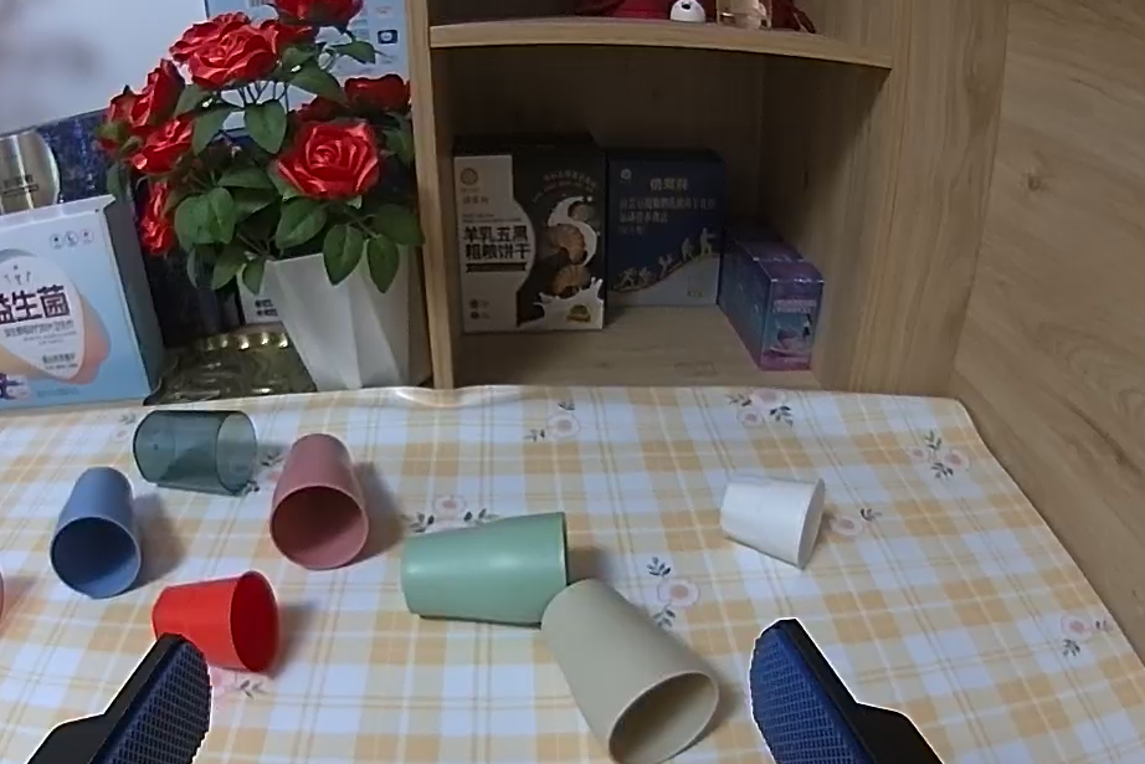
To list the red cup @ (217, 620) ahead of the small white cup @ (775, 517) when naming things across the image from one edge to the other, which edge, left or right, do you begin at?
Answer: Left.
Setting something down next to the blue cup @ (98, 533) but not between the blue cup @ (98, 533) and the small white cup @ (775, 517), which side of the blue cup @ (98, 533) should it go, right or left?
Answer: Left.
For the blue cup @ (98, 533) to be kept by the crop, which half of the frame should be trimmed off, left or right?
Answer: Right.
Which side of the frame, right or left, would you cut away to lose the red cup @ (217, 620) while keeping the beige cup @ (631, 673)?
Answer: Left.
